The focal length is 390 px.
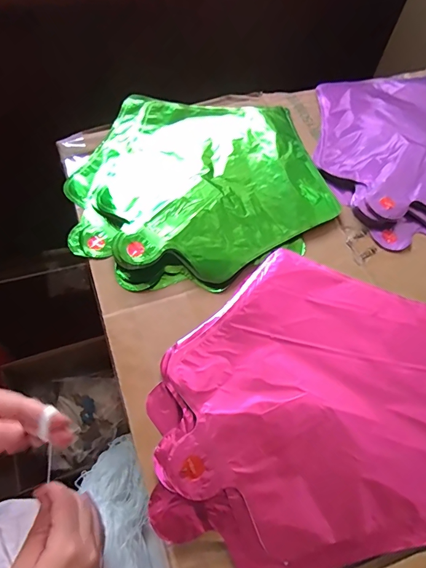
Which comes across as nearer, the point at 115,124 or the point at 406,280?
the point at 406,280

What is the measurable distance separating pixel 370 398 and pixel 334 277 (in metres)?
0.113

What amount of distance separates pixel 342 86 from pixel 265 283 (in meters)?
0.327

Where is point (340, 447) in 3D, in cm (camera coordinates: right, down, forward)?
(9.4, 12.1, 28.5)

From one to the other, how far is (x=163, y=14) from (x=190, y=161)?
434mm

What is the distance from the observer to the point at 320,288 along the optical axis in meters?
0.356

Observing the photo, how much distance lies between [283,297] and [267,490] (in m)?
0.157

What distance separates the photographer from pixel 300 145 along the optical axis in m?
0.453

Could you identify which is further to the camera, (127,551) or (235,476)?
(127,551)

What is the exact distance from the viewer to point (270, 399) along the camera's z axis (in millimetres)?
299

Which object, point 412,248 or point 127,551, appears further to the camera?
point 412,248

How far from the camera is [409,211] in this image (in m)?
0.415

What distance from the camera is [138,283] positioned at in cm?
35.5

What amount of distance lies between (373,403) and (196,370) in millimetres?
142

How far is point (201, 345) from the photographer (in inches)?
12.52

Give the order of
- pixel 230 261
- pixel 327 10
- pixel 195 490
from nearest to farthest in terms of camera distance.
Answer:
1. pixel 195 490
2. pixel 230 261
3. pixel 327 10

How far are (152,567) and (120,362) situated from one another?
0.208 meters

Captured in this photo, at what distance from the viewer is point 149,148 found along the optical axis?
44.3 centimetres

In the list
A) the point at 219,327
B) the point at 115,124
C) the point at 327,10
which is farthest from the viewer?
the point at 327,10

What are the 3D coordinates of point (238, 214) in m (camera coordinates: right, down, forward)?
(0.026, -0.068, 0.393)

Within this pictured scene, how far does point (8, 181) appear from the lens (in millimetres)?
1074

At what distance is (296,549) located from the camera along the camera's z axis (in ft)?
0.842

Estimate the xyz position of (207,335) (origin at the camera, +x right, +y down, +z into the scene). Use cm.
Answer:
(-0.5, 4.4, 32.4)
